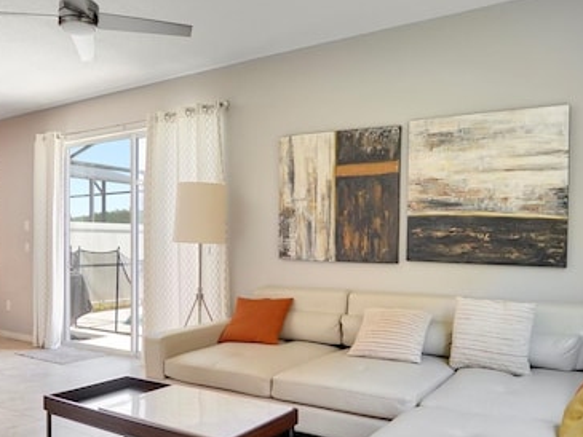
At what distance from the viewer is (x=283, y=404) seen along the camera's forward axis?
10.4ft

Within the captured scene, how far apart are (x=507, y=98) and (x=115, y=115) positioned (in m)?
3.71

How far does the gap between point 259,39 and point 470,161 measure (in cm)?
178

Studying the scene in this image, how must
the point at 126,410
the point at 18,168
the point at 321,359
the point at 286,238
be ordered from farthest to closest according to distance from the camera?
the point at 18,168 > the point at 286,238 > the point at 321,359 > the point at 126,410

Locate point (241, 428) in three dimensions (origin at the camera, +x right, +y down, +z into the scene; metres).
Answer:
(-0.22, 0.91, 2.47)

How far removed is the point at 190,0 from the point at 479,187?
2.18 m

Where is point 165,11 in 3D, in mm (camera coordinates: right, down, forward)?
(-834, -1359, 3730)

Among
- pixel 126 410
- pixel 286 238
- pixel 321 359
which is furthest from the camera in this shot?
pixel 286 238

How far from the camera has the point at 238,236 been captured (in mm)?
4848

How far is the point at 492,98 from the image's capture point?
382 cm

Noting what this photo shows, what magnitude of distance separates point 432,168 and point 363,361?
139 cm

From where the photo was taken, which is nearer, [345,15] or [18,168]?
[345,15]

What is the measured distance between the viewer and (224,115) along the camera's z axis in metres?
4.91

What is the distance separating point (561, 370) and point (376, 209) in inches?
60.9

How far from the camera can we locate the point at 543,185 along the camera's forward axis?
11.9 feet

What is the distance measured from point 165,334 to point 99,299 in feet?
9.31

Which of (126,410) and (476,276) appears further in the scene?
(476,276)

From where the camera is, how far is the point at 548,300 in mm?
3614

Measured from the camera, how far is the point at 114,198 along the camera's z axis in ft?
19.5

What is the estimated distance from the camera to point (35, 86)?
5469mm

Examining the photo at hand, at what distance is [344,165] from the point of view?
434 cm

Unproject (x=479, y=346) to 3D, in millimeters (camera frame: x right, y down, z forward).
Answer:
(1053, 728, 3351)

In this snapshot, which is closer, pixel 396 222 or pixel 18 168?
pixel 396 222
